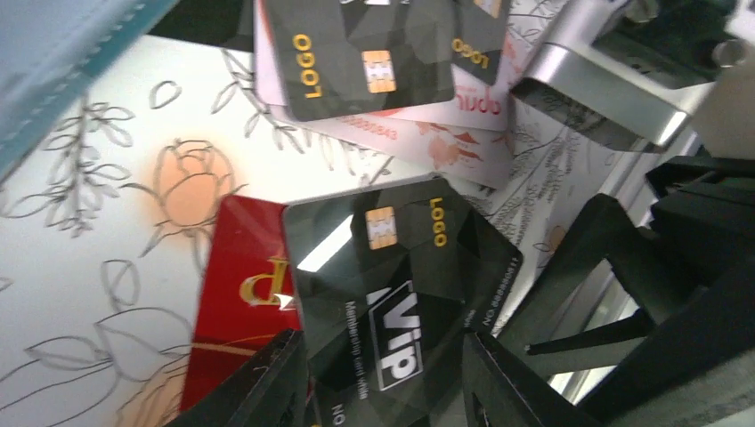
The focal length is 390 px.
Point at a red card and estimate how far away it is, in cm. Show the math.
Pixel: (247, 310)
Edges: (201, 301), (299, 319)
Size in the image = √((299 − 201)² + (319 − 301)²) = 100 px
Physical size ≈ 2.4 cm
Distance = focal length × physical size / size in the image = 390 × 2.4 / 100 = 9.4 cm
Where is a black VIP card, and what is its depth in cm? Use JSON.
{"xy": [404, 264], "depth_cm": 11.4}
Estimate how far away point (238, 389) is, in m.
0.063
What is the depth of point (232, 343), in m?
0.091
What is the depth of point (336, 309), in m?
0.103
